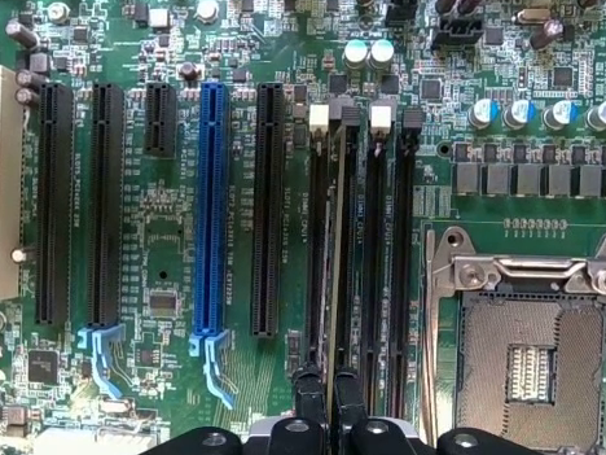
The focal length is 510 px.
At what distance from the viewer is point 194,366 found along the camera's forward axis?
7.47 inches

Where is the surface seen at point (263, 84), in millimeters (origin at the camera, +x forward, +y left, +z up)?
(181, 14, 50)

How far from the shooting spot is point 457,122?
0.612 ft

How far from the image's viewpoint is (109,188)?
187 mm

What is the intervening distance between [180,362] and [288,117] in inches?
3.95

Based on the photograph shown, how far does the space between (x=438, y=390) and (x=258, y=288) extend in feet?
0.245

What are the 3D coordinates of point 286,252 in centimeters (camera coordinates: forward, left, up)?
(18.9, 0.6, -0.9)

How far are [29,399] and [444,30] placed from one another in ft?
0.679

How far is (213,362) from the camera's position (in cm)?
17.6

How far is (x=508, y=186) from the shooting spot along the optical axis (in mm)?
182

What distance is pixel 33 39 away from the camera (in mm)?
192

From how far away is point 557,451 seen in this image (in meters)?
0.180

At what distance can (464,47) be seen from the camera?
0.187 m

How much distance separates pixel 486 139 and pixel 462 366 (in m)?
0.082

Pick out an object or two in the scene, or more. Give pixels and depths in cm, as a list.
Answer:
- ram (332, 315): 18.4 cm
